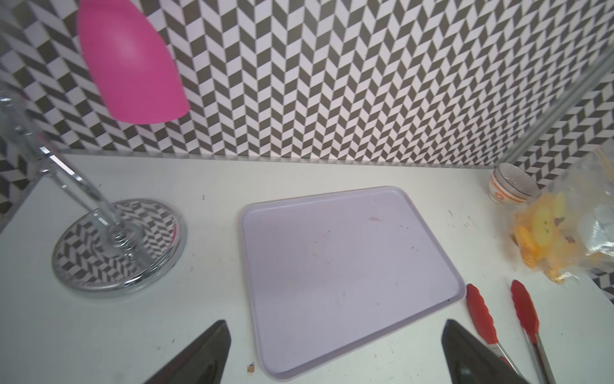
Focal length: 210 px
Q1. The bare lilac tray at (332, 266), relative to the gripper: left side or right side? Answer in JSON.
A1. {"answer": "right"}

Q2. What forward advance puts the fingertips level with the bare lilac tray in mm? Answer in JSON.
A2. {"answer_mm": 230}

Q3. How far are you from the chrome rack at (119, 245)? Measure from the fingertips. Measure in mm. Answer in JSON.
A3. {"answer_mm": 355}

